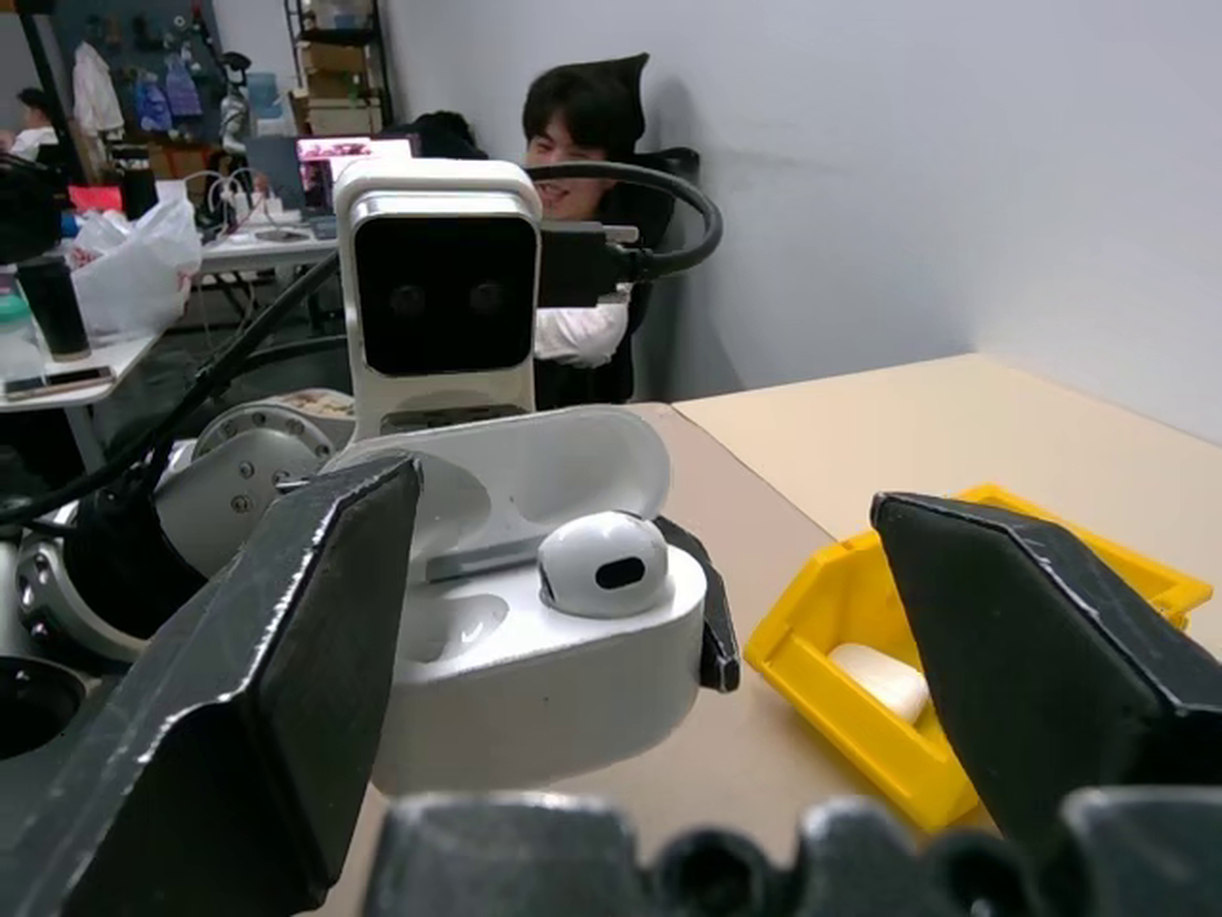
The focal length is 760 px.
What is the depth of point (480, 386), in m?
0.185
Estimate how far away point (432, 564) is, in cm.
12.8
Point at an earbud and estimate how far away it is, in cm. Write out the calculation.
Position in the image: (602, 558)
Edge pixels: (541, 565), (667, 565)
Span in the image = 667 − 541 = 126 px
Physical span ≈ 1.8 cm
Depth = focal length × physical span / span in the image = 760 × 1.8 / 126 = 10.9 cm
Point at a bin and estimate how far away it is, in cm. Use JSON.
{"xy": [825, 705], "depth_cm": 32.5}
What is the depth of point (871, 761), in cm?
29.9
